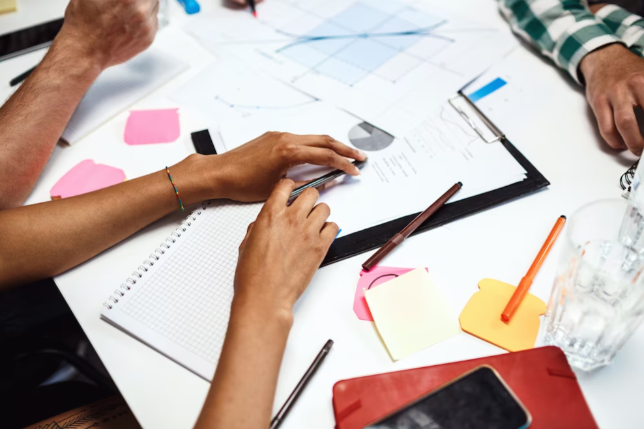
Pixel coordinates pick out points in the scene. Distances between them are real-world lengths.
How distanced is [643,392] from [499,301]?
7.8 inches

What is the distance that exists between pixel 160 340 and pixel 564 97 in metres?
0.90

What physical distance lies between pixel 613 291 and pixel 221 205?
592 mm

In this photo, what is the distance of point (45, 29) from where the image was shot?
4.12ft

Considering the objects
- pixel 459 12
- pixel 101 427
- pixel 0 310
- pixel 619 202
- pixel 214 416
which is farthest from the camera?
pixel 459 12

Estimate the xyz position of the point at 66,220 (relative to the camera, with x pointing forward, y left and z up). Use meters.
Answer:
(0.78, 0.41, -0.01)

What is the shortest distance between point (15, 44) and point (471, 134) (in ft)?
3.64

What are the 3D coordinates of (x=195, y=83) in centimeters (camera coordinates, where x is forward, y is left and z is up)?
(110, 28, 30)

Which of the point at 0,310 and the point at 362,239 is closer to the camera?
the point at 362,239

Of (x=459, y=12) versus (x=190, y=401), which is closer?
(x=190, y=401)

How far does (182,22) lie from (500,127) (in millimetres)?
845

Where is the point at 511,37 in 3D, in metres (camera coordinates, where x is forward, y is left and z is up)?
(1.16, -0.45, 0.42)

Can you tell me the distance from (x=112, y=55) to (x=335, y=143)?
557 millimetres

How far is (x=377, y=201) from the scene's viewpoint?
0.84 meters

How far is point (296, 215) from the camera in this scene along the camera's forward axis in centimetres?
75

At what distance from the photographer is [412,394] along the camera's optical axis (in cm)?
61

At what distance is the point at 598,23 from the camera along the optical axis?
1.05 m

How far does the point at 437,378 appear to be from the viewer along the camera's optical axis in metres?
0.62

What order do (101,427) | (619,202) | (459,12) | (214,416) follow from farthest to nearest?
(459,12) > (101,427) > (619,202) > (214,416)

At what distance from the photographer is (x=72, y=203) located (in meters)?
0.80

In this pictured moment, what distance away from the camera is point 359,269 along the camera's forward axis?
75 centimetres

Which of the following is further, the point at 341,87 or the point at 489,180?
the point at 341,87

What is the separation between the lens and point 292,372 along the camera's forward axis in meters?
0.64
